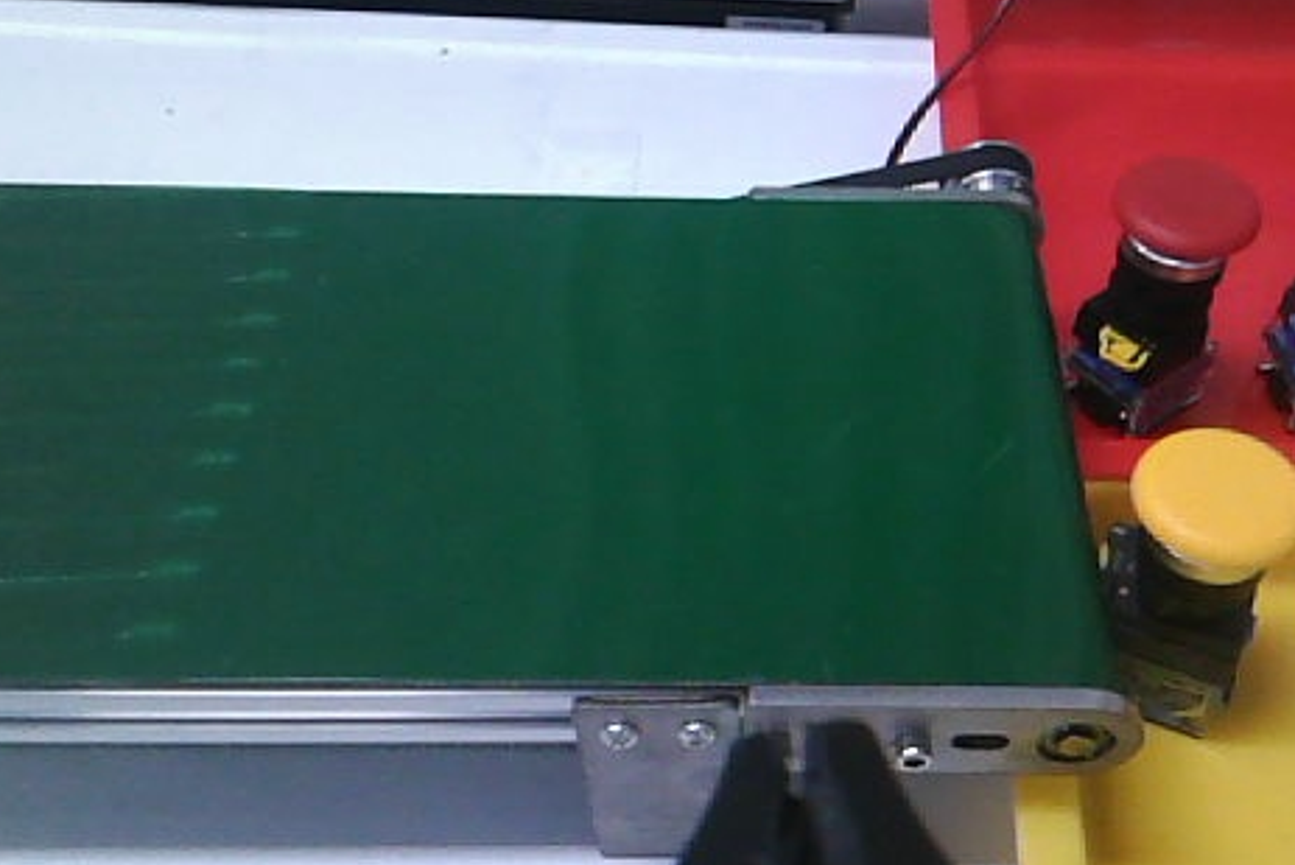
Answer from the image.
Q1. What's the grasp width for the red button located at (1181,205) in cm?
A1. 3.6

Q2. If I drew a straight line from the red button located at (1181,205) to the yellow button located at (1226,505), how long would it be in cm?
A2. 9.7

Q3. What's the distance from my viewpoint to the red button located at (1181,205) in cm?
A3. 35.6

